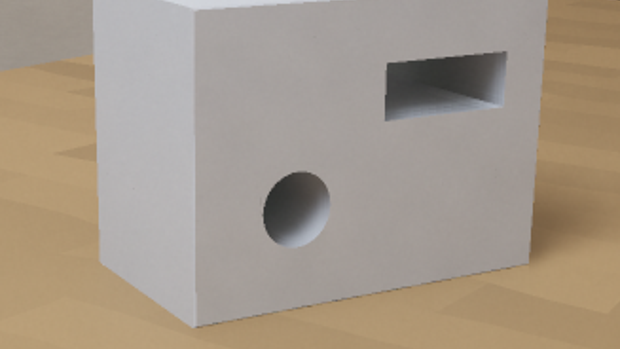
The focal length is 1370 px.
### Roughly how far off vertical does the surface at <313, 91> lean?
0 degrees

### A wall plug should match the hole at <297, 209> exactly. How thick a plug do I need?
1.9 centimeters

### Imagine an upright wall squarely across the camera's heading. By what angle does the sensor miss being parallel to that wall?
15 degrees

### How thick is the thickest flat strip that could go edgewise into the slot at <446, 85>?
1.4 centimeters

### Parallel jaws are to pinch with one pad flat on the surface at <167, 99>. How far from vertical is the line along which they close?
90 degrees

